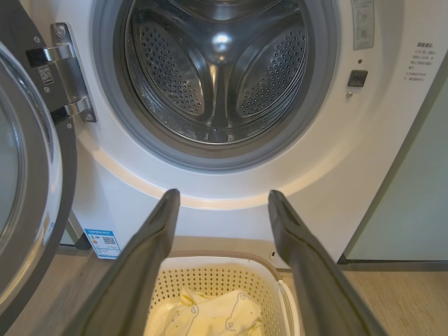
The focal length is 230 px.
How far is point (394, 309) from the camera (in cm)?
50.9
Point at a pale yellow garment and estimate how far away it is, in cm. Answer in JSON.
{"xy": [227, 314], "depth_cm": 37.9}
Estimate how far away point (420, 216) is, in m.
0.432
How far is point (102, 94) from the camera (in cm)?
33.3
